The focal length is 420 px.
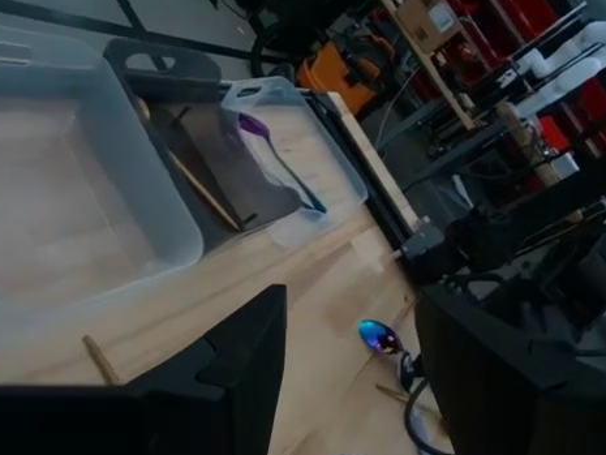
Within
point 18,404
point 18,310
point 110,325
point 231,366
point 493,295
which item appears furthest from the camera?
point 493,295

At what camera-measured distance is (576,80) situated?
198.1cm

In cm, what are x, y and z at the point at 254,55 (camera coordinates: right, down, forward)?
(-28.8, -103.6, 255.8)

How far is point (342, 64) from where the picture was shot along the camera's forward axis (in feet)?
8.312

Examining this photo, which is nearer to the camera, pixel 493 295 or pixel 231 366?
pixel 231 366

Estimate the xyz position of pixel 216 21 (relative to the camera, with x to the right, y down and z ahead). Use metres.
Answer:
(-0.509, -1.223, 2.527)

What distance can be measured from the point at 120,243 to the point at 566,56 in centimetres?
234.4

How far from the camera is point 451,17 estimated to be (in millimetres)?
2393

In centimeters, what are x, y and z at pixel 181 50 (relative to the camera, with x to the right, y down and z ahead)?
(-12.2, -17.8, 42.9)

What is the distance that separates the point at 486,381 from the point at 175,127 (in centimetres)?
45.5

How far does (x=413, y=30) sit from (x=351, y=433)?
8.532 feet

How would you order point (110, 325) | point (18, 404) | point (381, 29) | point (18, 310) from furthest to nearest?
1. point (381, 29)
2. point (110, 325)
3. point (18, 310)
4. point (18, 404)

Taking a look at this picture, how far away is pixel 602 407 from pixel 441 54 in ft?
9.466

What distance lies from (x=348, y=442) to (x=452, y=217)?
255.8 cm

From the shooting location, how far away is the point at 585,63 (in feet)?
6.288

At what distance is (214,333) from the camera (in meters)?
0.076

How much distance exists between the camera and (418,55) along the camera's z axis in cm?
254.1

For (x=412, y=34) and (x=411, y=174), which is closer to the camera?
(x=412, y=34)

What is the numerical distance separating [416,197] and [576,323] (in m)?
2.535

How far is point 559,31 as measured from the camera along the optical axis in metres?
3.143

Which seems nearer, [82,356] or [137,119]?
[82,356]

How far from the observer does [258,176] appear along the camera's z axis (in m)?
0.457

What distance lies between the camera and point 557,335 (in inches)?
16.12
